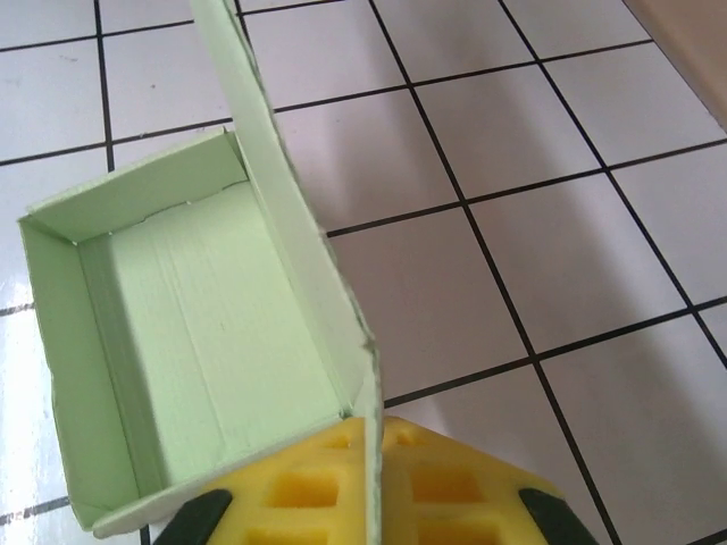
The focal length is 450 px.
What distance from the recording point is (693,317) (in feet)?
0.813

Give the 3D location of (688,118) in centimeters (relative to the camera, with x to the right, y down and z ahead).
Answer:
(22.6, -11.0, 30.9)

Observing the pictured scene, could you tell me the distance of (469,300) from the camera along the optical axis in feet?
0.808

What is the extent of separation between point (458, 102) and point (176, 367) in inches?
9.54

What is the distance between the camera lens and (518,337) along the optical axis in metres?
0.239

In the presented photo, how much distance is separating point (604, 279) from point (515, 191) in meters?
0.074

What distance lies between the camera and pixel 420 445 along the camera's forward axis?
0.076 metres

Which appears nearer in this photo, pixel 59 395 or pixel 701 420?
pixel 59 395

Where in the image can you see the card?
(298, 227)

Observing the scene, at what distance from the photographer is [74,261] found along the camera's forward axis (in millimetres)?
237

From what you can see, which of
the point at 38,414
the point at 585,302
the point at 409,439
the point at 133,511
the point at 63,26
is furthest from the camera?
the point at 63,26

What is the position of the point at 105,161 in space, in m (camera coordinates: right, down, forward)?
(-0.158, -0.071, 0.273)

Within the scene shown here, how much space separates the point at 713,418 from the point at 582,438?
0.234 ft

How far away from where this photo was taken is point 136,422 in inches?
8.37

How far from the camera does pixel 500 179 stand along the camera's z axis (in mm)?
280

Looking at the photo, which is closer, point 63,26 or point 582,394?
point 582,394

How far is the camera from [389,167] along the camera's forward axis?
0.920ft

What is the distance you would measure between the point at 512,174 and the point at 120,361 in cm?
24.8
